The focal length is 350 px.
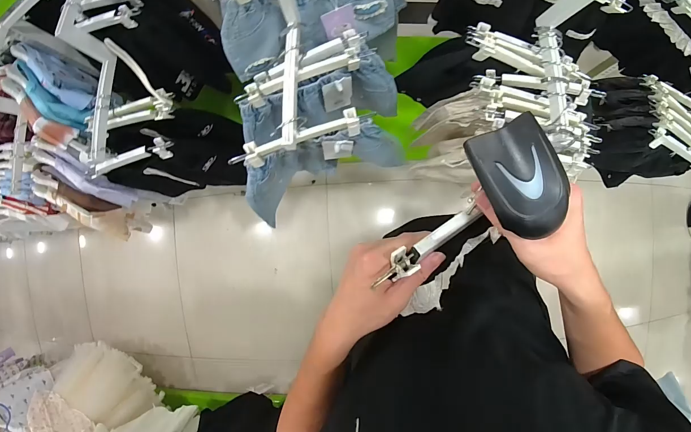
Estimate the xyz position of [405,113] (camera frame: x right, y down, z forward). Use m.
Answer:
(0.222, -0.402, 1.300)

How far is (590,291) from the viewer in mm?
273

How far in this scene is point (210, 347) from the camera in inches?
60.96

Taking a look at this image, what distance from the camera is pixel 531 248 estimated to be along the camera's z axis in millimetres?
272

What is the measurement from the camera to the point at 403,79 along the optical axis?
771 mm

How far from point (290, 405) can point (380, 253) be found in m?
0.249

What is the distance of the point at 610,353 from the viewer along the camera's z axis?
0.960 ft

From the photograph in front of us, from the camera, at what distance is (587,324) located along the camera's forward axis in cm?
29.4

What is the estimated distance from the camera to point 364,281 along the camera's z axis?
13.46 inches

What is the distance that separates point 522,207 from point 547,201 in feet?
0.069

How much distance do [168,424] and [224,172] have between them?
883mm

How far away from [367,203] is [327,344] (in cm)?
129.9

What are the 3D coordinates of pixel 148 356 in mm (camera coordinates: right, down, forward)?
(-1154, 738, 1629)

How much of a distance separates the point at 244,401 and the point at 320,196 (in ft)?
3.005

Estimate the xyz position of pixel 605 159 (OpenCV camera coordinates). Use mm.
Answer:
(685, -177, 737)

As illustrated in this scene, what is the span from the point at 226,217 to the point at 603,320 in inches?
61.88

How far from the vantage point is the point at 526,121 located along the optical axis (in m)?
0.243

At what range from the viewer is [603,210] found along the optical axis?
4.323ft
